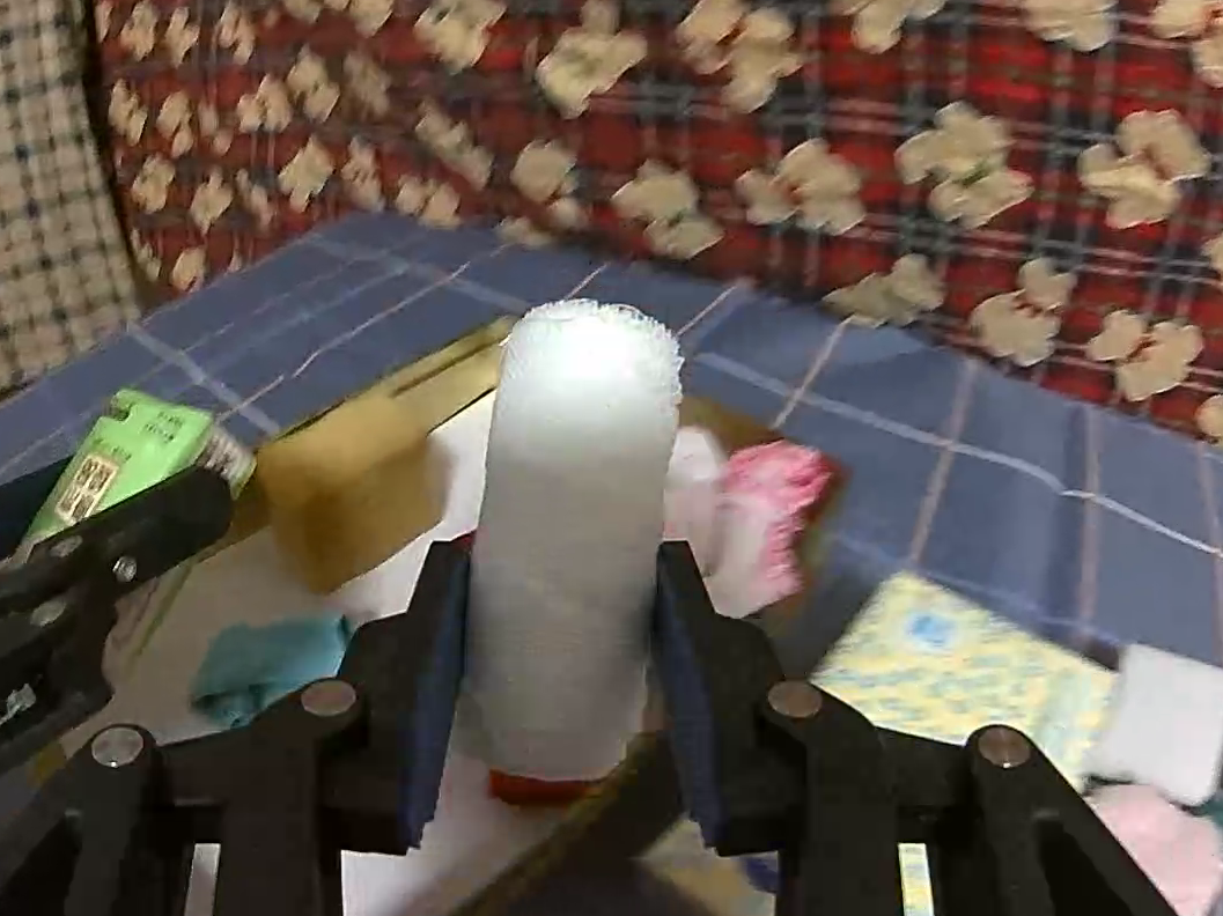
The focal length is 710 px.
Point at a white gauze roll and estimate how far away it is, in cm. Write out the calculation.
Pixel: (587, 404)
Edges: (478, 530), (655, 551)
Span in pixels = √((655 - 478)² + (551 - 530)²) = 178 px
Real span ≈ 2.9 cm
Depth = focal length × real span / span in pixels = 710 × 2.9 / 178 = 11.6 cm
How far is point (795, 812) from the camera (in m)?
0.06
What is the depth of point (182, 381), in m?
0.42
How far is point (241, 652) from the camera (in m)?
0.23
